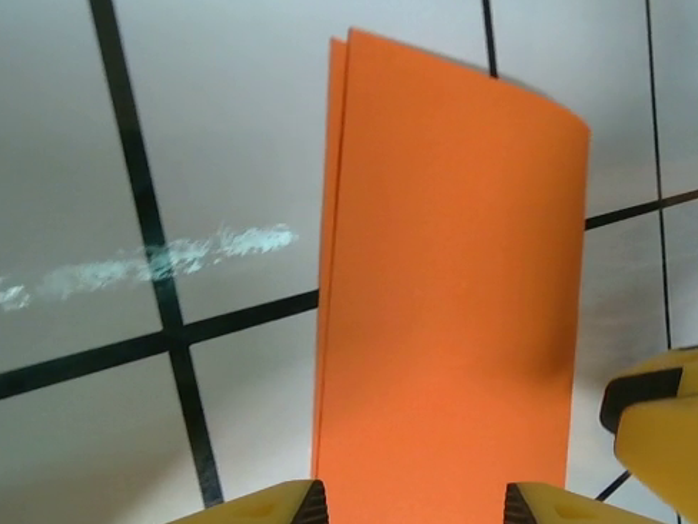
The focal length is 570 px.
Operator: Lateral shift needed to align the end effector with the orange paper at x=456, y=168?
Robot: Right 11mm.
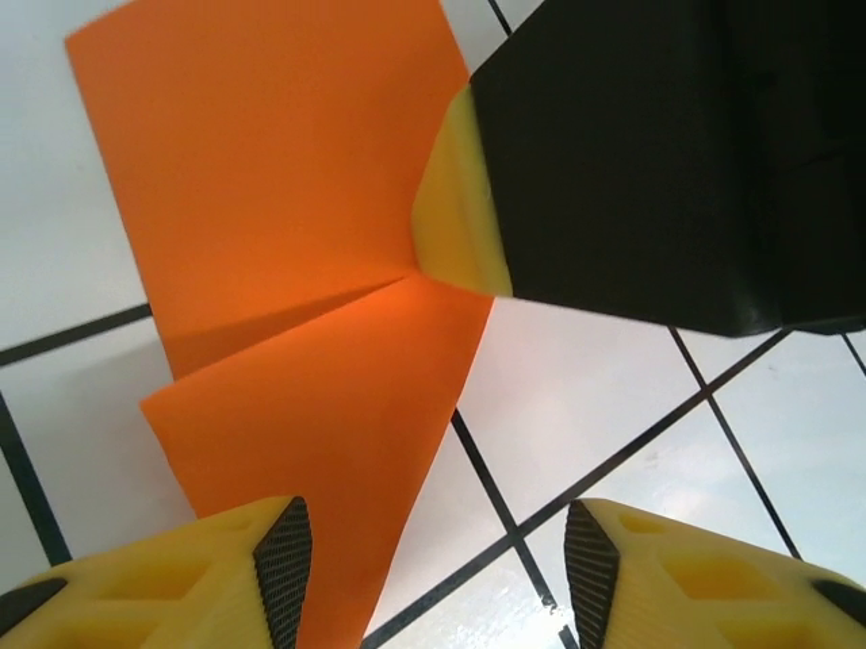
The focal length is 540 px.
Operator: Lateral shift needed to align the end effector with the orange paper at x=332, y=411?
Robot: Left 28mm.
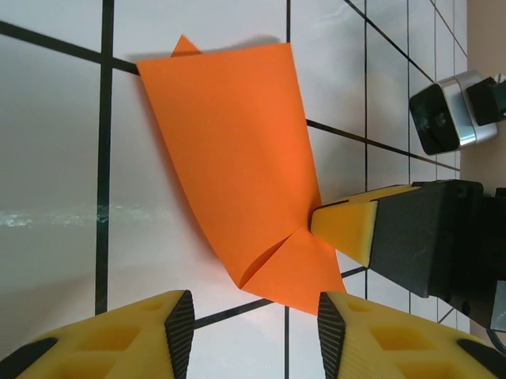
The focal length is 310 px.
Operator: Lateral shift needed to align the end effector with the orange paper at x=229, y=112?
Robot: Left 12mm.
